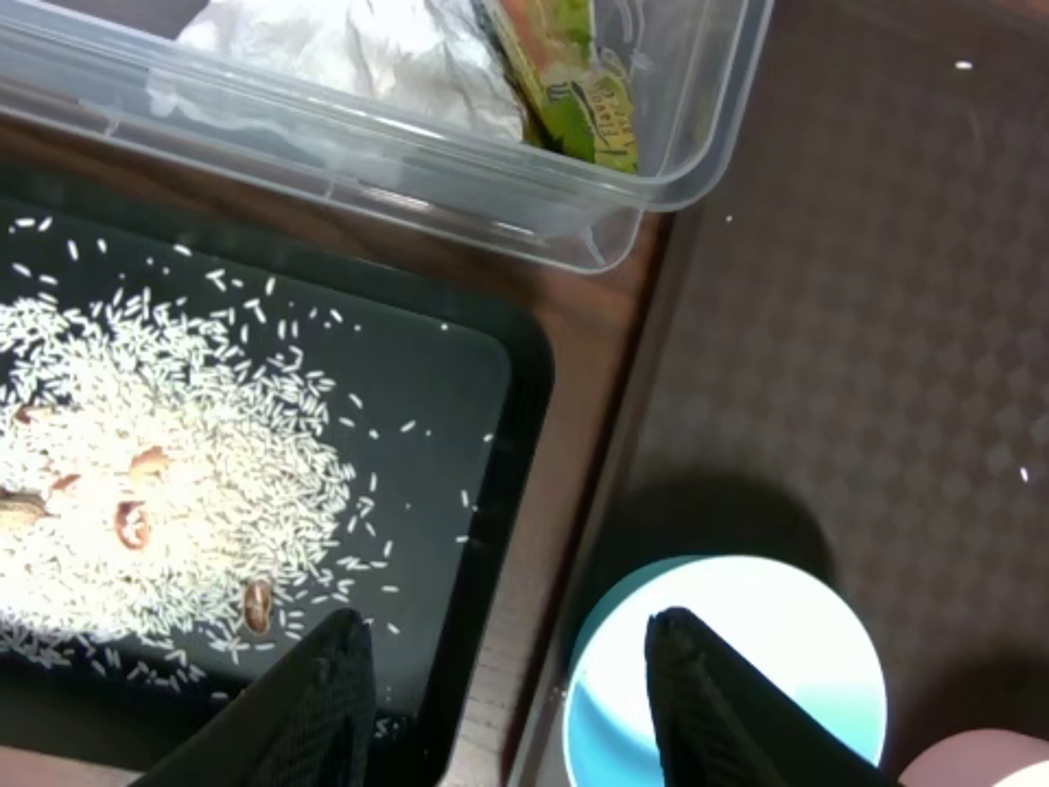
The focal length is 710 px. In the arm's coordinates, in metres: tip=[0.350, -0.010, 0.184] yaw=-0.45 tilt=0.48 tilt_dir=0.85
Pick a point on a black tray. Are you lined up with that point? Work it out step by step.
Black tray: at (466, 468)
Where the gripper would land: (435, 481)
Offset right in the picture ≈ 0.012 m
Offset up in the picture ≈ 0.005 m
Picture right, in the arm's axes = (cos(yaw), sin(yaw)) = (cos(-0.45), sin(-0.45)) = (0.900, -0.435)
Picture up, in the arm's axes = (-sin(yaw), cos(yaw)) = (0.435, 0.900)
Move = offset right × picture right + offset up × picture up = 0.012 × (0.900, -0.435) + 0.005 × (0.435, 0.900) = (0.013, -0.001) m
New position = tip + move = (0.350, -0.010) + (0.013, -0.001) = (0.363, -0.011) m
Length of the move = √(0.013² + (-0.001)²) = 0.013 m
Lined up (within 0.02 m)? 0.013 < 0.02, so yes
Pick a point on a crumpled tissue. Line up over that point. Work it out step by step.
Crumpled tissue: at (348, 47)
Where the gripper would land: (435, 481)
Offset right in the picture ≈ -0.034 m
Offset up in the picture ≈ 0.162 m
Picture right, in the arm's axes = (cos(yaw), sin(yaw)) = (cos(-0.45), sin(-0.45)) = (0.900, -0.435)
Picture up, in the arm's axes = (-sin(yaw), cos(yaw)) = (0.435, 0.900)
Move = offset right × picture right + offset up × picture up = -0.034 × (0.900, -0.435) + 0.162 × (0.435, 0.900) = (0.040, 0.161) m
New position = tip + move = (0.350, -0.010) + (0.040, 0.161) = (0.390, 0.151) m
Length of the move = √(0.040² + 0.161²) = 0.166 m
Lined up to begin with (within 0.02 m)? 0.166 ≥ 0.02, so no
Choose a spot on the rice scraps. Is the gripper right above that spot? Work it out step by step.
Rice scraps: at (86, 440)
Where the gripper would land: (435, 481)
Offset right in the picture ≈ -0.133 m
Offset up in the picture ≈ 0.017 m
Picture right, in the arm's axes = (cos(yaw), sin(yaw)) = (cos(-0.45), sin(-0.45)) = (0.900, -0.435)
Picture up, in the arm's axes = (-sin(yaw), cos(yaw)) = (0.435, 0.900)
Move = offset right × picture right + offset up × picture up = -0.133 × (0.900, -0.435) + 0.017 × (0.435, 0.900) = (-0.112, 0.073) m
New position = tip + move = (0.350, -0.010) + (-0.112, 0.073) = (0.238, 0.063) m
Length of the move = √((-0.112)² + 0.073²) = 0.134 m
Lined up (within 0.02 m)? 0.134 ≥ 0.02, so no
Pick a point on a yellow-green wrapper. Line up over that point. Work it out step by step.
Yellow-green wrapper: at (575, 90)
Where the gripper would land: (435, 481)
Offset right in the picture ≈ 0.040 m
Offset up in the picture ≈ 0.130 m
Picture right, in the arm's axes = (cos(yaw), sin(yaw)) = (cos(-0.45), sin(-0.45)) = (0.900, -0.435)
Picture up, in the arm's axes = (-sin(yaw), cos(yaw)) = (0.435, 0.900)
Move = offset right × picture right + offset up × picture up = 0.040 × (0.900, -0.435) + 0.130 × (0.435, 0.900) = (0.093, 0.100) m
New position = tip + move = (0.350, -0.010) + (0.093, 0.100) = (0.443, 0.090) m
Length of the move = √(0.093² + 0.100²) = 0.137 m
Lined up to begin with (within 0.02 m)? 0.137 ≥ 0.02, so no
